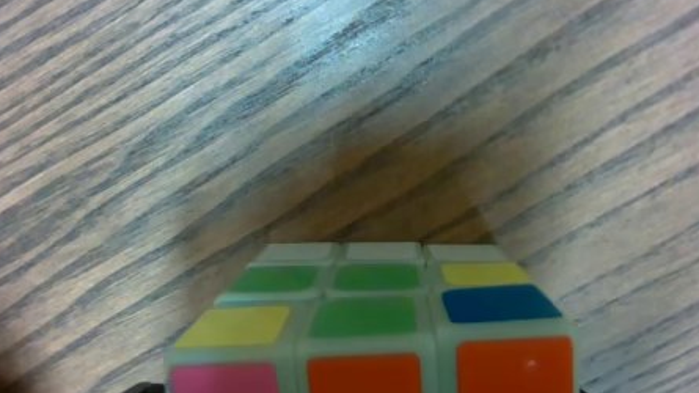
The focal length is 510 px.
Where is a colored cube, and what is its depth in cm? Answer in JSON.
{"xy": [368, 345], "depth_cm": 6.9}
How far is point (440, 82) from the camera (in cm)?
11.3
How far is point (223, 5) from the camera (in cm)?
11.2
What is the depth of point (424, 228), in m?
0.120
